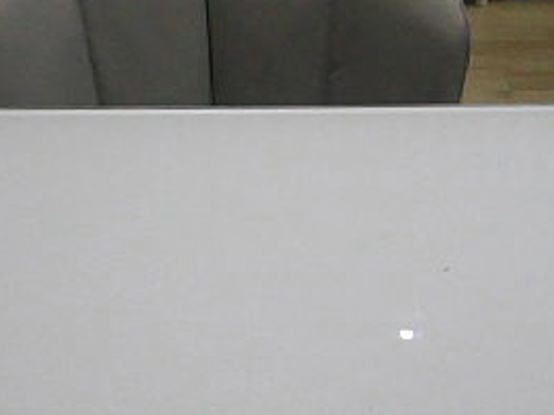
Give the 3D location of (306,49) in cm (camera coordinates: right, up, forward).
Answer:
(3.1, 16.3, 108.7)

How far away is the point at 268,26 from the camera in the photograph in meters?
1.090

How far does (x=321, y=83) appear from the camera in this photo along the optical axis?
1.093 meters

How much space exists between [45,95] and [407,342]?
1.833ft

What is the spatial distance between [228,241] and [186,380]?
143mm

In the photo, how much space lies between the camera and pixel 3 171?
762mm

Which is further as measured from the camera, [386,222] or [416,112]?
[416,112]

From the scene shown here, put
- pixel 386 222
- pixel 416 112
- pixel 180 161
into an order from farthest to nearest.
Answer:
pixel 416 112
pixel 180 161
pixel 386 222

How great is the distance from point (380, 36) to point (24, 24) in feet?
1.114

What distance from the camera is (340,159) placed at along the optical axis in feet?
2.534

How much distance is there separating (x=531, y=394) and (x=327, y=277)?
0.157m

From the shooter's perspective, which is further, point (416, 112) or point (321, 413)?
point (416, 112)

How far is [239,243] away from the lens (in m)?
0.672

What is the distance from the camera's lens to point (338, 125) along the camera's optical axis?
0.822 metres

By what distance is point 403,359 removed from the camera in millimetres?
562

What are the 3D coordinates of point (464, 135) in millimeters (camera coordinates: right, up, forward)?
(146, 56, 804)

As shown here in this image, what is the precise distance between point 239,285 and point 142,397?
11.3cm

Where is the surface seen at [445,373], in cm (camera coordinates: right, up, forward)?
(9.1, -9.0, 55.0)

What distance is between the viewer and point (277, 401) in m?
0.535

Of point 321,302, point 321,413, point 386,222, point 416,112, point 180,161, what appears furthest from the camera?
point 416,112

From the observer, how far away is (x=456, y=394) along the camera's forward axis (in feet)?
1.753

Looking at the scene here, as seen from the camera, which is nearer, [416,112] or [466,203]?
[466,203]

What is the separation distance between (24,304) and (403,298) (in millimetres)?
223
